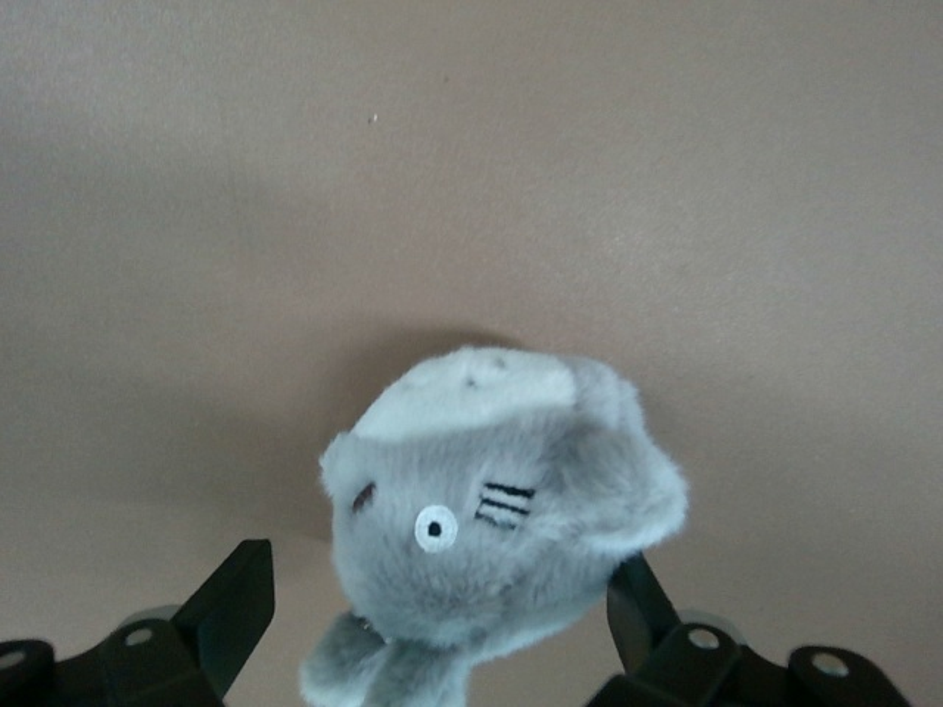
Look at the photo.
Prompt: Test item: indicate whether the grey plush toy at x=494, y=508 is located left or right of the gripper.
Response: That's right.

